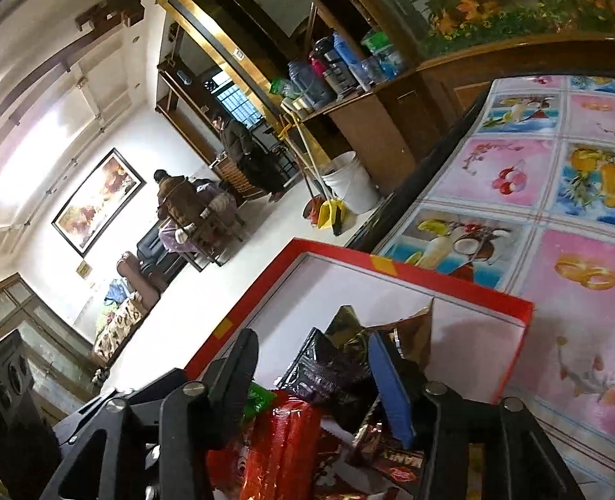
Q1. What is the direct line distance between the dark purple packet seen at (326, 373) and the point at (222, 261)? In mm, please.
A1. Approx. 3038mm.

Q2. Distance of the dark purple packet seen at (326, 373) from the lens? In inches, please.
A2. Approx. 5.4in.

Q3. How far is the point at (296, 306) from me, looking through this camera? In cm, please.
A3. Approx. 27.2cm.

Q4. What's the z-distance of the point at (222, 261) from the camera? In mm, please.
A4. Approx. 3018mm.

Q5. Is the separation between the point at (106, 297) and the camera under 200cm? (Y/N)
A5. N.

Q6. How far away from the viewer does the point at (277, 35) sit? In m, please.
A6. Approx. 1.609m.

